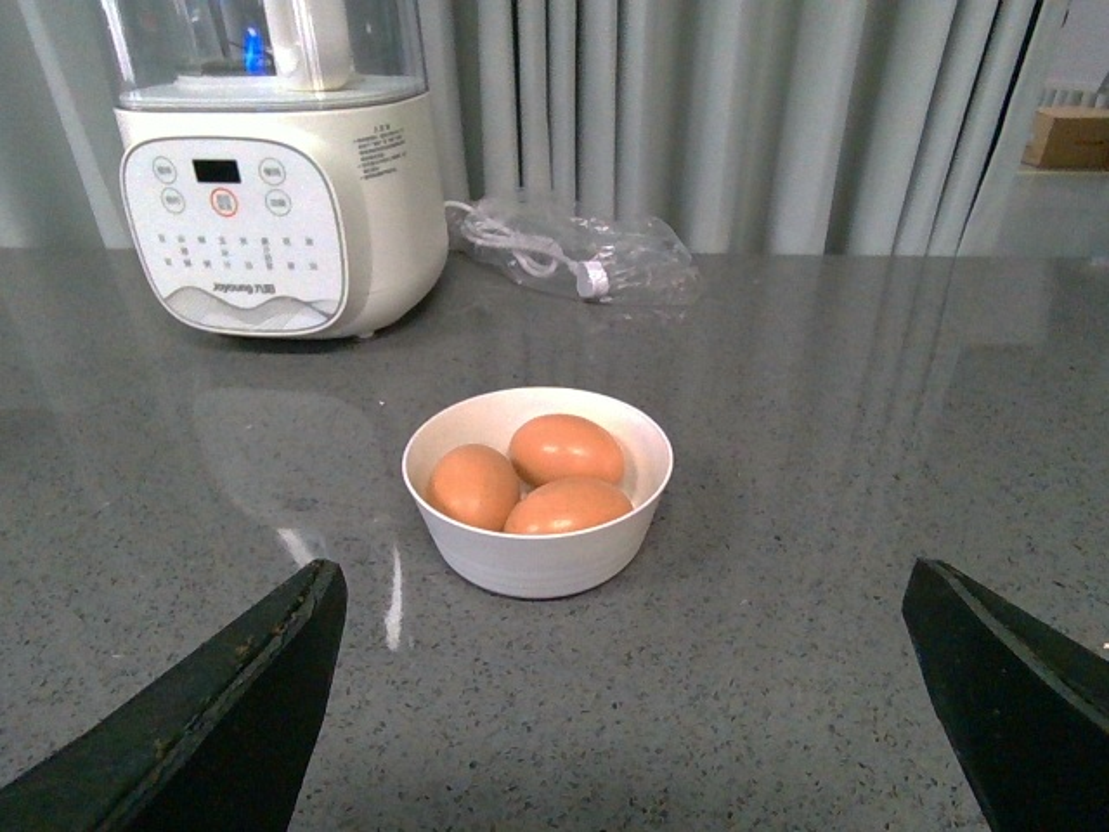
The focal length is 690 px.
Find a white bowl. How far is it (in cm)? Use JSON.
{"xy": [541, 565], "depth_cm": 27.2}
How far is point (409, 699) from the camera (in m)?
0.250
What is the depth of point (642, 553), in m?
0.317
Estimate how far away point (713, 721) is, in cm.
24.0
